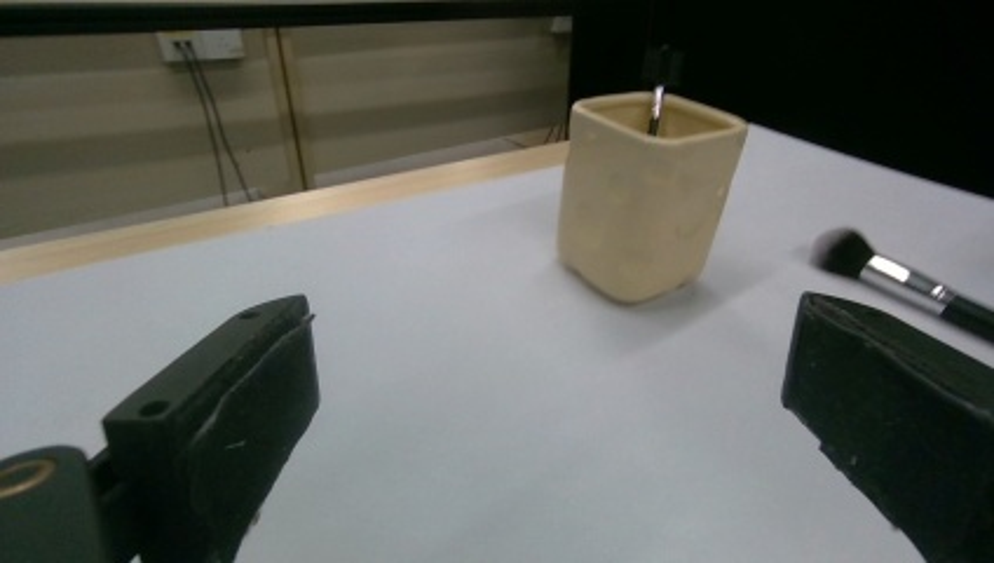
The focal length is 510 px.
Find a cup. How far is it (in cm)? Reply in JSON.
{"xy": [648, 181], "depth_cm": 26.9}
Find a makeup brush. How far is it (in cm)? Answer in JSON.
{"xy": [842, 256], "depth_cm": 35.5}
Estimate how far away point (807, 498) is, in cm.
21.4
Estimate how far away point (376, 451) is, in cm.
22.5
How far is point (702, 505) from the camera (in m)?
0.210
